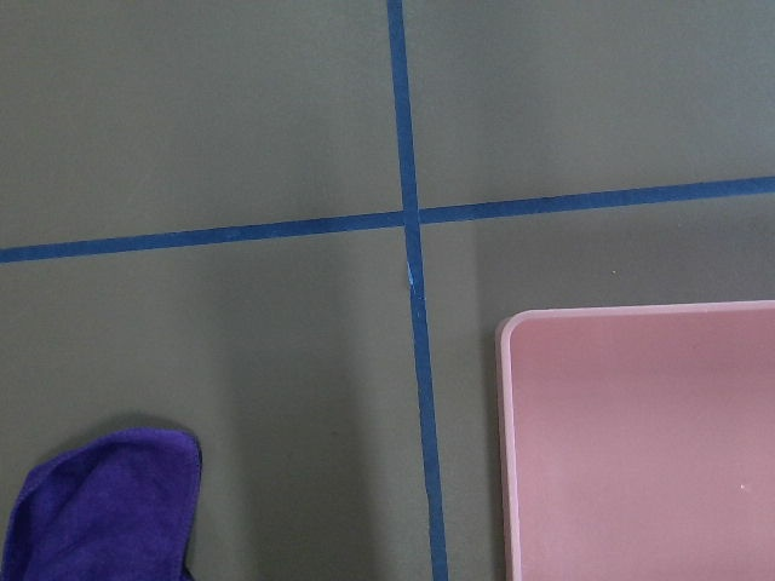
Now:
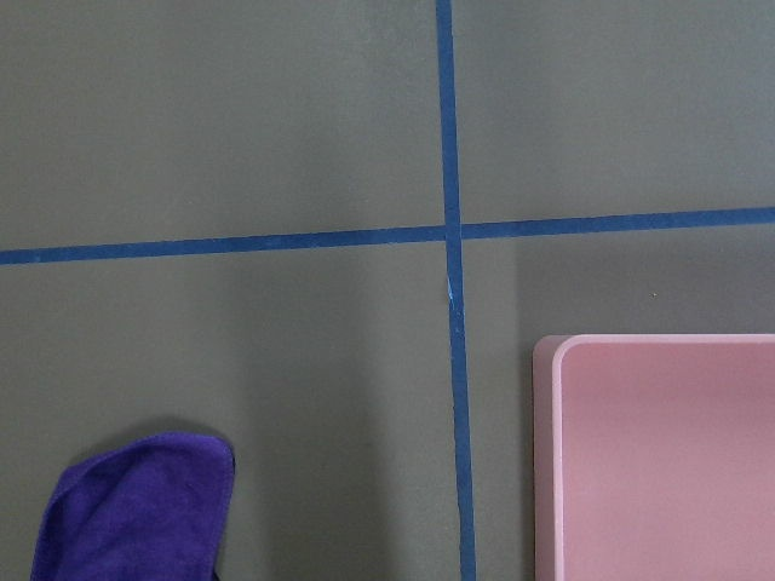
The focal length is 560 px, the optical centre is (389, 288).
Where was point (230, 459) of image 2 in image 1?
[196, 453]
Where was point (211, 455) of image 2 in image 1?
[177, 450]
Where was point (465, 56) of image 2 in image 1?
[417, 40]
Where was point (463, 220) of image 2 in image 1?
[420, 205]
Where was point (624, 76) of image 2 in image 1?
[575, 55]
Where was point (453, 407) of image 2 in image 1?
[418, 392]
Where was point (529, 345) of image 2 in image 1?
[491, 327]
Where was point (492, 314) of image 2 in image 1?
[453, 297]
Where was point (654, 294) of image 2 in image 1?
[613, 272]
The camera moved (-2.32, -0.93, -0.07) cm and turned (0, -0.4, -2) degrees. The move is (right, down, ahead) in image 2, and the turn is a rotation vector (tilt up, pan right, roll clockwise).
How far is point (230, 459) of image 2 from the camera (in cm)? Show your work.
Same point in image 1: (196, 453)
Lens distortion: small
With the camera's turn undone = (196, 453) rotated by (0, 0.4, 2) degrees = (195, 446)
Parallax in x = 195 - 230 = -35 px
Pixels from centre = 195 - 389 = -194 px
Depth = (focal length × move right - pixels from centre × move ahead) / parallax = (560 × (-2.32) - (-194) × (-0.07)) / (-35) = (-1299.2 - 13.58) / (-35) = -1312.78 / (-35) = 37.5 cm
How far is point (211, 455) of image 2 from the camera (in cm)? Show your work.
Same point in image 1: (177, 450)
Lens distortion: small
With the camera's turn undone = (177, 450) rotated by (0, 0.4, 2) degrees = (176, 442)
Parallax in x = 176 - 211 = -35 px
Pixels from centre = 176 - 389 = -213 px
Depth = (focal length × move right - pixels from centre × move ahead) / parallax = (560 × (-2.32) - (-213) × (-0.07)) / (-35) = (-1299.2 - 14.91) / (-35) = -1314.11 / (-35) = 37.5 cm
